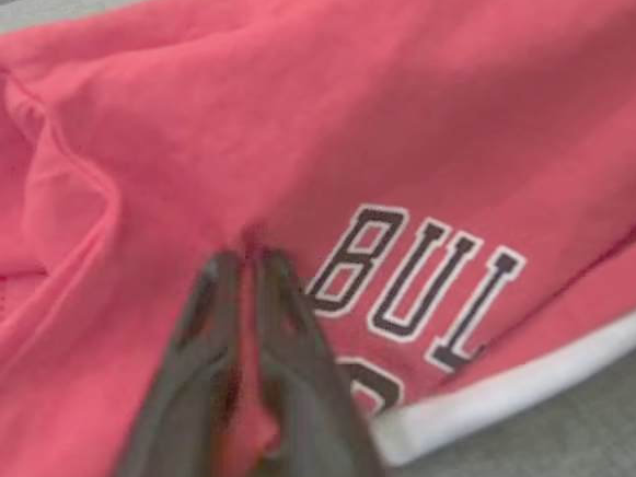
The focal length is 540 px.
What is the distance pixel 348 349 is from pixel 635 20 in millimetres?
77

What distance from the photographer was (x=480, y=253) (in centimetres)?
10.1

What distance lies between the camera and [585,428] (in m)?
0.102

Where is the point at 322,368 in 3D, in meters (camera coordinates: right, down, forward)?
(0.000, 0.018, 0.076)

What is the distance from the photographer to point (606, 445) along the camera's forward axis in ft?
0.331

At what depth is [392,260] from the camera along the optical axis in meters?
0.102

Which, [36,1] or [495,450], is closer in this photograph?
[495,450]

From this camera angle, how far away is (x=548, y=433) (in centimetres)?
10.2

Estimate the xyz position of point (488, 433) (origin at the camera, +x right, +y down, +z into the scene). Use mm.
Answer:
(30, 35, 101)

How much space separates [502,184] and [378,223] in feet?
0.077

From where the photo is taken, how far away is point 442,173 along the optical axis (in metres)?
0.101

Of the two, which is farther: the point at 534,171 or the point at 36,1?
the point at 36,1

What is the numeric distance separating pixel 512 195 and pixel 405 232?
0.066 ft

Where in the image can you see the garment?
(475, 77)

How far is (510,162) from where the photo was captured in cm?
10.1

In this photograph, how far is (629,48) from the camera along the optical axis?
0.325 feet
